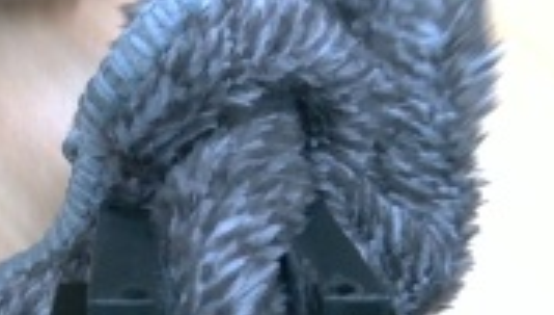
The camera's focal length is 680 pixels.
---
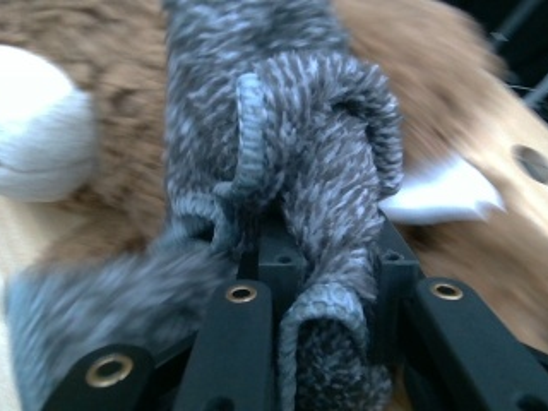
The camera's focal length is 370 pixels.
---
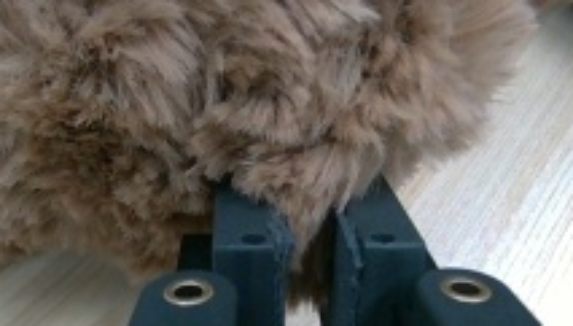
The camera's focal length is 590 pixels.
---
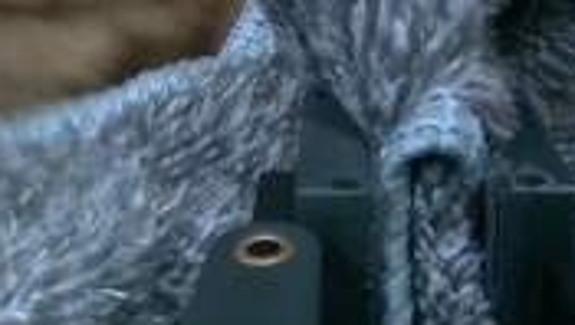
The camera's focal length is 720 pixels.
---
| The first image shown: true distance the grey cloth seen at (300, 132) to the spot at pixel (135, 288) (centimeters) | 3.2 |
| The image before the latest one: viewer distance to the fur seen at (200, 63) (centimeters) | 9.2 |
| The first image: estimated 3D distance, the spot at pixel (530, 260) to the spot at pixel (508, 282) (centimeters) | 0.7 |
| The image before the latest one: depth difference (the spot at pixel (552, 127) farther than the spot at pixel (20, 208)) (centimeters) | 10.0 |
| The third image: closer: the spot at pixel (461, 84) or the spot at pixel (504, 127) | spot at pixel (461, 84) |
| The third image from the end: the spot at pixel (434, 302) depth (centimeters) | 6.6 |
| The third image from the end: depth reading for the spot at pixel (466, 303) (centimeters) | 6.5 |
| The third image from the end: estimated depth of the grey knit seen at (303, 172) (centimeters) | 8.8 |
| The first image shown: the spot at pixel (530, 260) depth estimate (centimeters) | 15.2 |
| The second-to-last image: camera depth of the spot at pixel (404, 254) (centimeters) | 8.1 |
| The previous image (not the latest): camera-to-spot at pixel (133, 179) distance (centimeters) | 9.8 |
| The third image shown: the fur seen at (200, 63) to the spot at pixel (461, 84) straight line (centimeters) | 4.5 |
